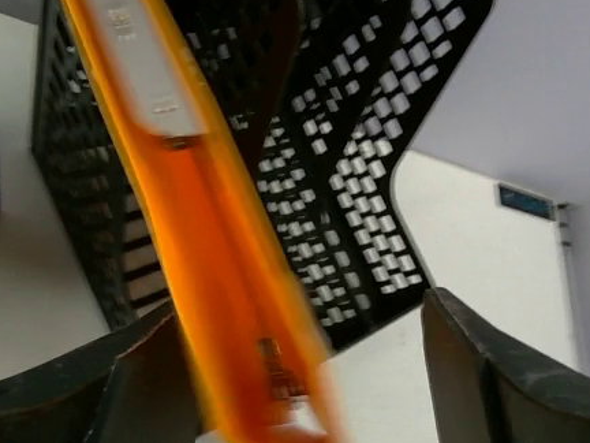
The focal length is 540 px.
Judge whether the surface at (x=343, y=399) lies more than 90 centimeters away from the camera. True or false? false
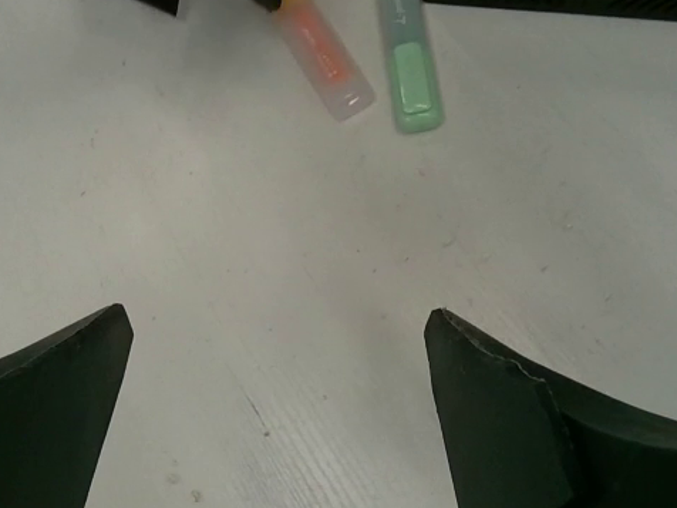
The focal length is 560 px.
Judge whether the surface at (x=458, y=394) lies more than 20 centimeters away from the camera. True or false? false
